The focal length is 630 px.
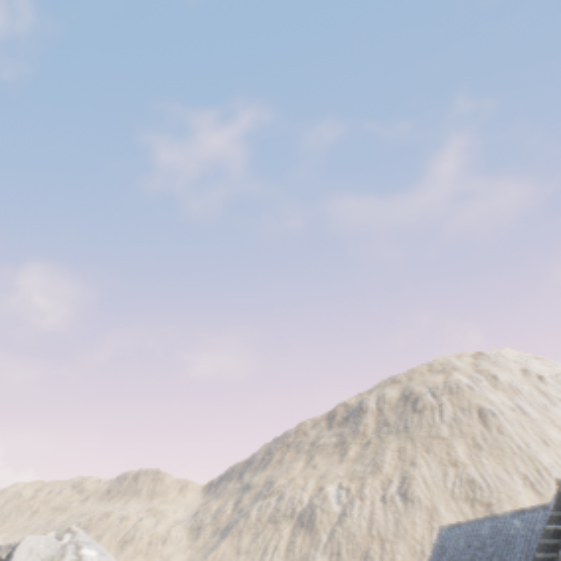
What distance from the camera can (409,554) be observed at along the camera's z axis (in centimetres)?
7245

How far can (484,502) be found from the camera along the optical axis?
79007mm

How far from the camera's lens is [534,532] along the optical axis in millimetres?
20058

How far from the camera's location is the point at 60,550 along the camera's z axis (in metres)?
23.1

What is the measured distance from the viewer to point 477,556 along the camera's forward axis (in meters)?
21.2

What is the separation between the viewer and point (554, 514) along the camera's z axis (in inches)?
670
